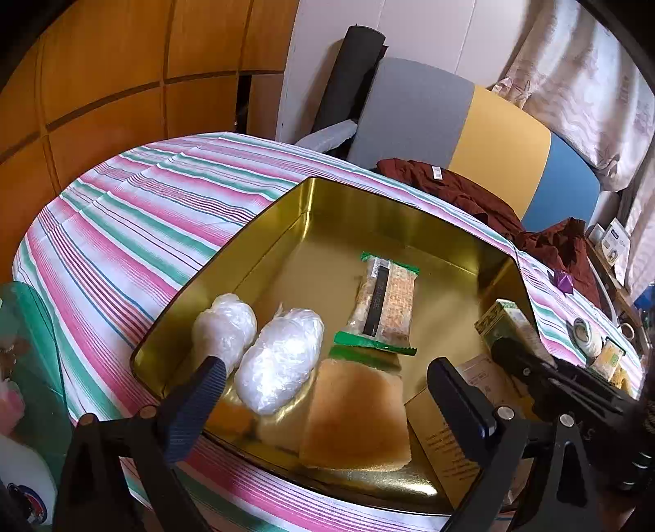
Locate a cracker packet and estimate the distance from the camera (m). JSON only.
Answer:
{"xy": [385, 303], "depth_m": 0.199}

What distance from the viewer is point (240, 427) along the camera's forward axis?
0.139 metres

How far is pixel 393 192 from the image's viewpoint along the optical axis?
15.77 inches

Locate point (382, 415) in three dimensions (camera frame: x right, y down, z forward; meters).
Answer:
(0.032, 0.072, 0.123)

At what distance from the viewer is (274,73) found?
862 mm

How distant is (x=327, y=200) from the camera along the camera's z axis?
11.59 inches

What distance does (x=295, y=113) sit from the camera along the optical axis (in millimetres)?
1112

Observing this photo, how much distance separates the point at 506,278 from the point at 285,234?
27.1cm

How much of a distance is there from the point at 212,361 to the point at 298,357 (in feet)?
0.192

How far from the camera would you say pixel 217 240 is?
25.4cm

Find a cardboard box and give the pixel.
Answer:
(446, 433)

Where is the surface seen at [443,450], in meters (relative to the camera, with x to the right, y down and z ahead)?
(0.073, 0.103, 0.119)

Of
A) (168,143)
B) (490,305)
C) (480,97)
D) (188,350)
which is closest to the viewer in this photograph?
(188,350)

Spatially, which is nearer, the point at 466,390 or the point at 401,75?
the point at 466,390

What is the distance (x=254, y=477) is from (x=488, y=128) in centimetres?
108.7

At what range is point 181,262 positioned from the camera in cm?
22.5

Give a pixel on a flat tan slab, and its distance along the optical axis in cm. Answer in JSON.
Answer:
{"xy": [352, 413], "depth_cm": 12.3}

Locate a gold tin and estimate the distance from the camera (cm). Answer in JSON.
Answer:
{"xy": [282, 229], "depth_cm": 26.5}

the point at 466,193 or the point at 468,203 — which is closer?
the point at 468,203

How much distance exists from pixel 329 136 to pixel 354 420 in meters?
0.725

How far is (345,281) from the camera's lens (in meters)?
0.243
